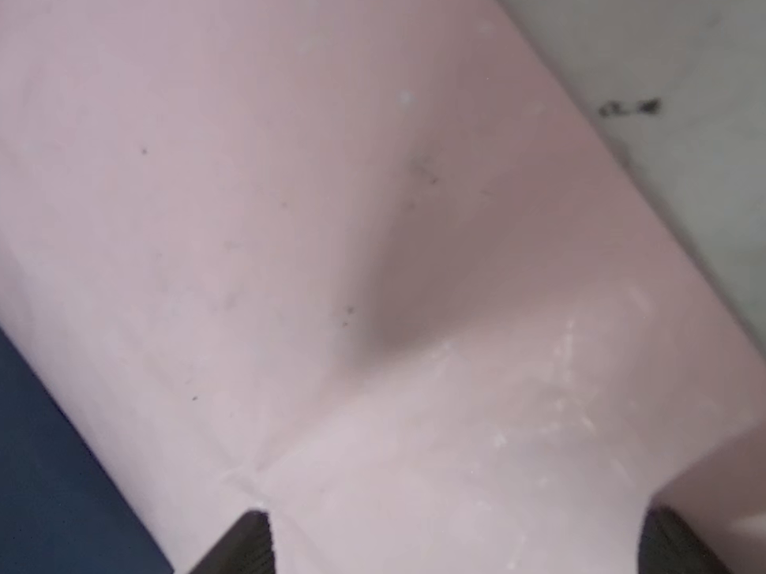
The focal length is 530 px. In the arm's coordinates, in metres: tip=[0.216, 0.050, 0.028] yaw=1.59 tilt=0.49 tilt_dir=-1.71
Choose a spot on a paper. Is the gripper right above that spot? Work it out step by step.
Paper: pixel (189, 102)
Spot straight below the gripper: (492, 467)
Error right in the picture ≈ -0.073 m
Error up in the picture ≈ 0.064 m
Picture right, in the arm's axes = (cos(yaw), sin(yaw)) = (cos(1.59), sin(1.59)) = (-0.019, 1.000)
Picture up, in the arm's axes = (-sin(yaw), cos(yaw)) = (-1.000, -0.019)
Move = error right × picture right + error up × picture up = -0.073 × (-0.019, 1.000) + 0.064 × (-1.000, -0.019) = (-0.063, -0.074) m
New position = tip + move = (0.216, 0.050) + (-0.063, -0.074) = (0.153, -0.024) m
Distance to move = √((-0.063)² + (-0.074)²) = 0.097 m
Lined up (within 0.02 m)? 0.097 ≥ 0.02, so no
